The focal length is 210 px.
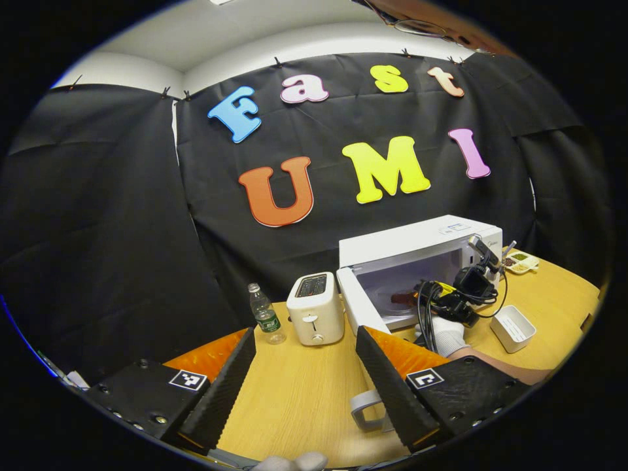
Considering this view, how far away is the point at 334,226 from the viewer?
821 millimetres

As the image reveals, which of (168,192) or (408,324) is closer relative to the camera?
(408,324)

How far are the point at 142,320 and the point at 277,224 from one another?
2.221ft

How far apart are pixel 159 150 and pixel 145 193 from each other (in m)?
0.237

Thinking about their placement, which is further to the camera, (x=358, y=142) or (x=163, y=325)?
(x=358, y=142)

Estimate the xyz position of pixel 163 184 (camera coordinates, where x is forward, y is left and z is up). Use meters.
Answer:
(0.647, 0.594, 0.231)

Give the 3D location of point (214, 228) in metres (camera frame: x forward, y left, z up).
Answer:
(0.787, 0.408, 0.033)

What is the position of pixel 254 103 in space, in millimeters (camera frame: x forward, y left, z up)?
(750, 269, 687)

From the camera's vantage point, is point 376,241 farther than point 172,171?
No

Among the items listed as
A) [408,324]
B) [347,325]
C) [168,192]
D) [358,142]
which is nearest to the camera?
[408,324]

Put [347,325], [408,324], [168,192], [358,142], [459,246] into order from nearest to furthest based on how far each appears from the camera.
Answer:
[459,246], [408,324], [347,325], [168,192], [358,142]

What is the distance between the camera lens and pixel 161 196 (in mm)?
640

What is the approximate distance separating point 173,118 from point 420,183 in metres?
1.201

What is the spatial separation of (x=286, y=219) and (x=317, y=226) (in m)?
0.126

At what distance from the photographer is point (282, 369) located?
15.89 inches

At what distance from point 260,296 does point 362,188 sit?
590mm

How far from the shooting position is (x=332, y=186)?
803 millimetres

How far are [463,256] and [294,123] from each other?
822mm

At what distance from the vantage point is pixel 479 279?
0.262 meters

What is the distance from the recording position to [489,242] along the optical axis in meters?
0.343

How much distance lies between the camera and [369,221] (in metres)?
0.813

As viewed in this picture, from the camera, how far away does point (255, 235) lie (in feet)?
2.686

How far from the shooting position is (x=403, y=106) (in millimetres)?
722
